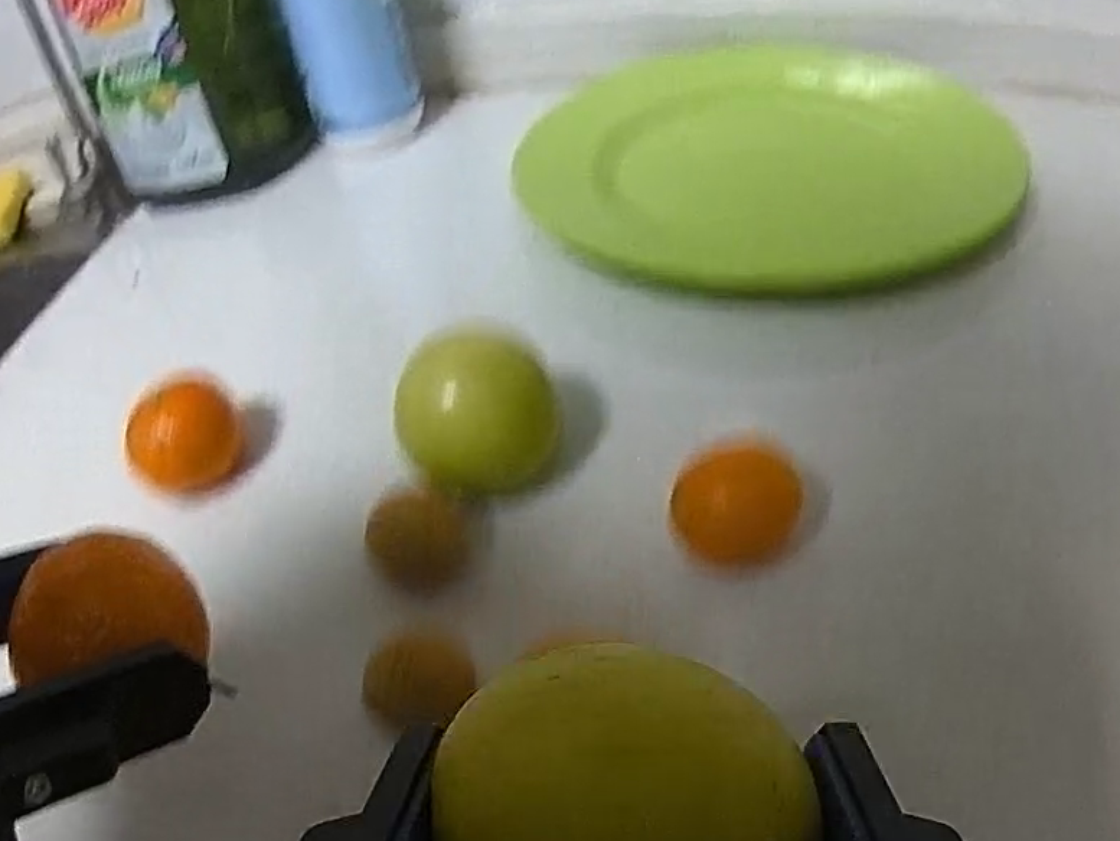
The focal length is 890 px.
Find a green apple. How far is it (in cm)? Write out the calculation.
Position in the image: (476, 413)
Opposite edges: (477, 328), (477, 494)
Span in pixels = 494 - 328 = 166 px
Real span ≈ 4.6 cm
Distance from the camera = focal length × real span / span in pixels = 890 × 4.6 / 166 = 24.7 cm
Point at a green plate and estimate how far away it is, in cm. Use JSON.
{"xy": [780, 172], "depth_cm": 36.4}
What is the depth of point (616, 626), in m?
0.227
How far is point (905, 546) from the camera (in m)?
0.232
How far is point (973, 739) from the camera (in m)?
0.193
